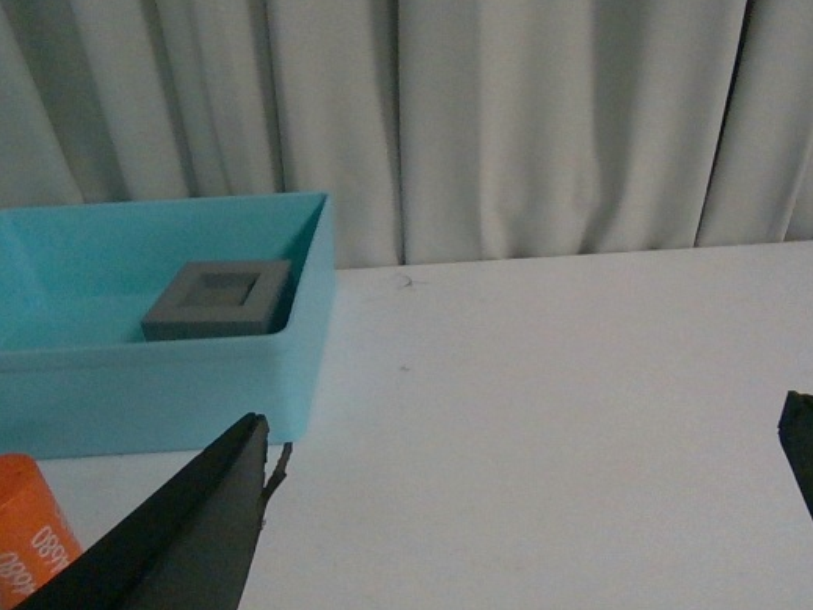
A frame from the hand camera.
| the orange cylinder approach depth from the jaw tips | 5.4 inches. |
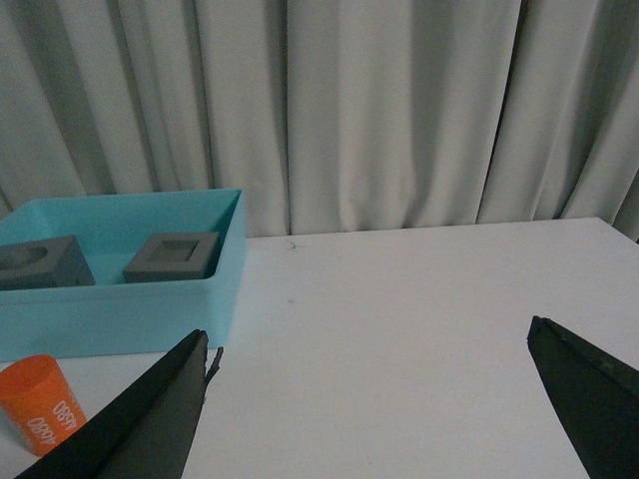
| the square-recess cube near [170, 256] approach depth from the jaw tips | 13.0 inches. |
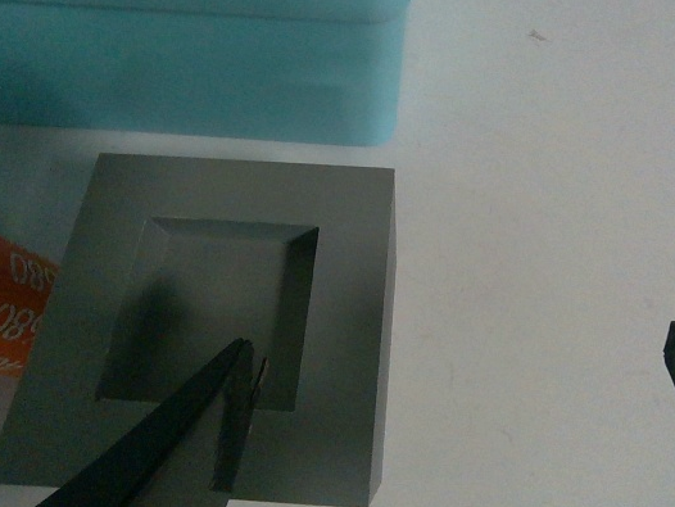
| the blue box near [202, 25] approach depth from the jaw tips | 4.2 inches. |
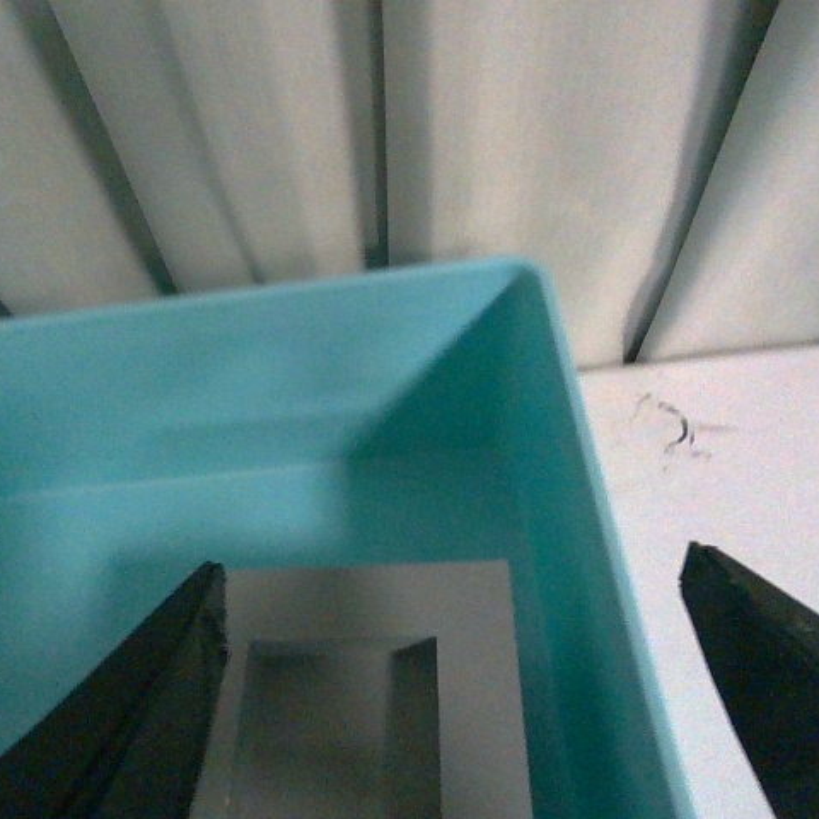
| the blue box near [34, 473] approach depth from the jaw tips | 7.2 inches. |
